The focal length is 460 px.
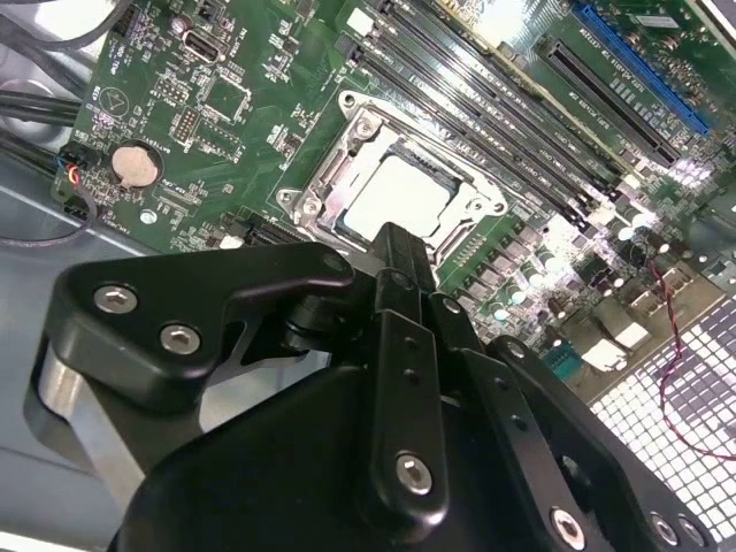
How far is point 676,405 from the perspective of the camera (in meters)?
0.33

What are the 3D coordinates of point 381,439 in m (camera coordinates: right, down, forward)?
(0.002, 0.024, 0.065)

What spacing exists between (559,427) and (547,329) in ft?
0.66

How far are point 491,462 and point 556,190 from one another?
19.4 cm

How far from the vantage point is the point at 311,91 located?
204mm

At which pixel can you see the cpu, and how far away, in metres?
[399, 199], 0.227 metres

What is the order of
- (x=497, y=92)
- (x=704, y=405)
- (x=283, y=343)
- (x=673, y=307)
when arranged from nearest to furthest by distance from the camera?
(x=283, y=343) < (x=497, y=92) < (x=673, y=307) < (x=704, y=405)

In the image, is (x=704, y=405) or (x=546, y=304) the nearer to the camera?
(x=546, y=304)

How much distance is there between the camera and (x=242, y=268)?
9.3 cm

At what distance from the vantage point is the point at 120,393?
0.223 feet

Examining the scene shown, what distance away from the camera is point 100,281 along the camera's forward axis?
0.239 feet

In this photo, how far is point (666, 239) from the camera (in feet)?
0.84

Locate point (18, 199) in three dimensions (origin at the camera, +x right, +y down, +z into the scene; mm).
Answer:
(-165, -35, 213)

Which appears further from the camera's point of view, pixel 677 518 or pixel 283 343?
pixel 283 343

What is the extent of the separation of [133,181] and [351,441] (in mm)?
193

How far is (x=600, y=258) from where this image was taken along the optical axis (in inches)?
10.21

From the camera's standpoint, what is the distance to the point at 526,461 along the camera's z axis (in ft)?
0.24

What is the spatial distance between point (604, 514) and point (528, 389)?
0.096ft
